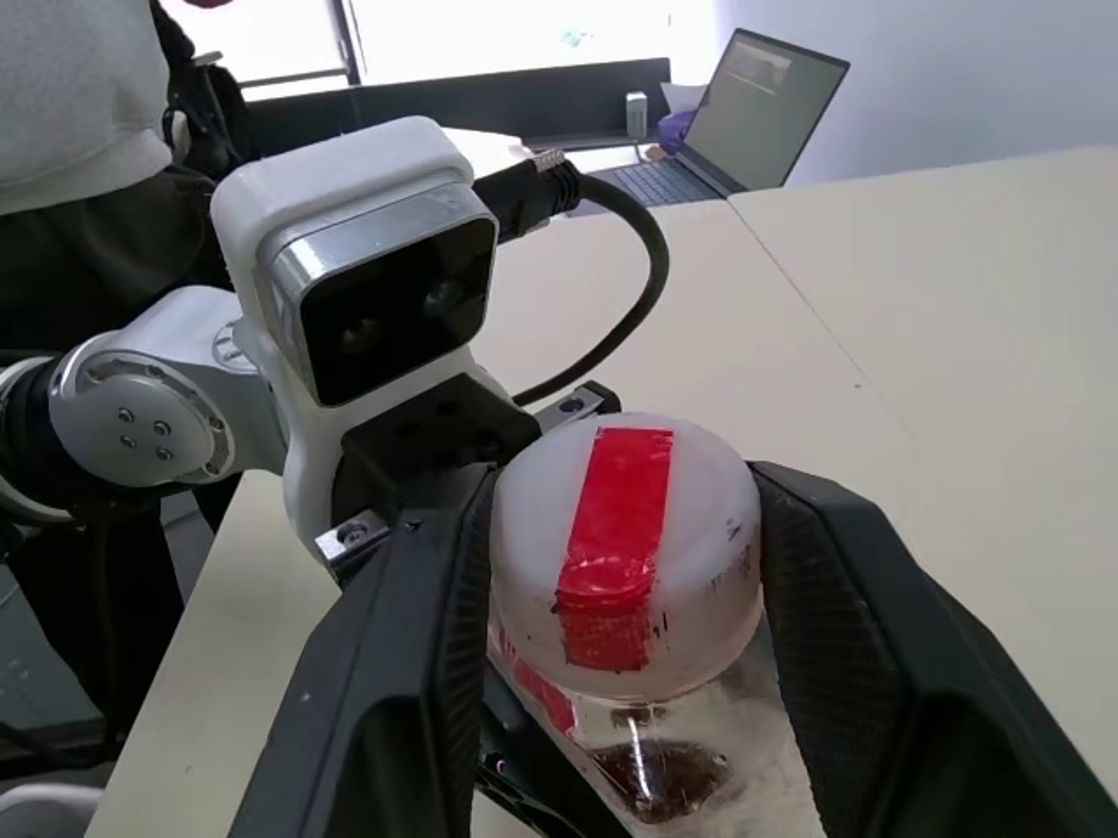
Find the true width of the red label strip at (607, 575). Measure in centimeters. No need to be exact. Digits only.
1
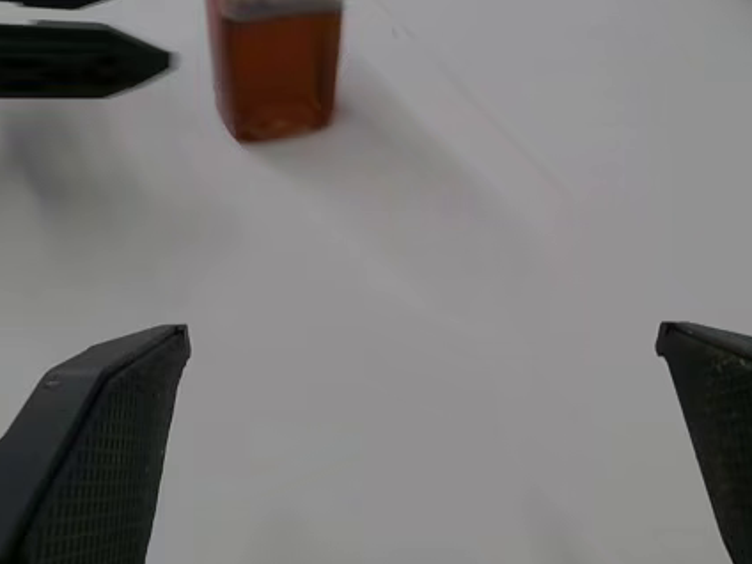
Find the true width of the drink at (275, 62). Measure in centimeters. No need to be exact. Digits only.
6
